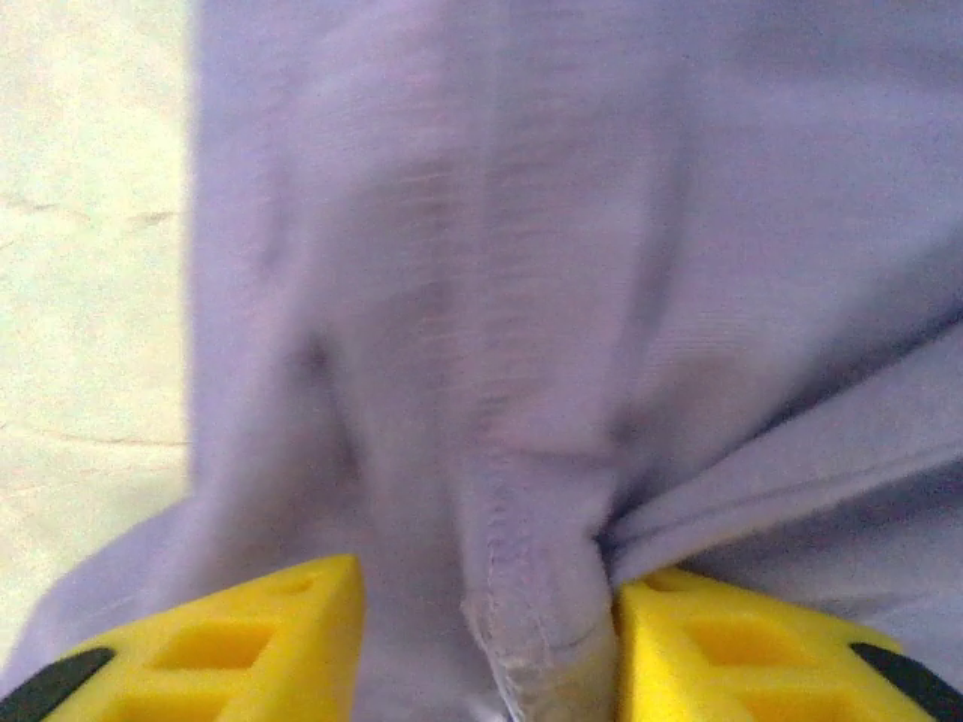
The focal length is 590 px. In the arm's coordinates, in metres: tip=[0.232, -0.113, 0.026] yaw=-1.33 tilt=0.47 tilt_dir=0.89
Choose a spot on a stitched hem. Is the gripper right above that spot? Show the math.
Stitched hem: pixel (542, 602)
Spot straight below the gripper: (480, 583)
Gap right in the image ≈ 0.013 m
Gap up in the image ≈ 0.006 m, after correcting for the viewing angle (in raw pixels, the point is below the landing spot)
Image right, in the arm's axes = (cos(yaw), sin(yaw)) = (cos(-1.33), sin(-1.33)) = (0.238, -0.971)
Image up, in the arm's axes = (-sin(yaw), cos(yaw)) = (0.971, 0.238)
Move = gap right × image right + gap up × image up = 0.013 × (0.238, -0.971) + 0.006 × (0.971, 0.238) = (0.009, -0.011) m
New position = tip + move = (0.232, -0.113) + (0.009, -0.011) = (0.241, -0.124) m
Distance to move = √(0.009² + (-0.011)²) = 0.014 m
Lined up (within 0.02 m)? 0.014 < 0.02, so yes
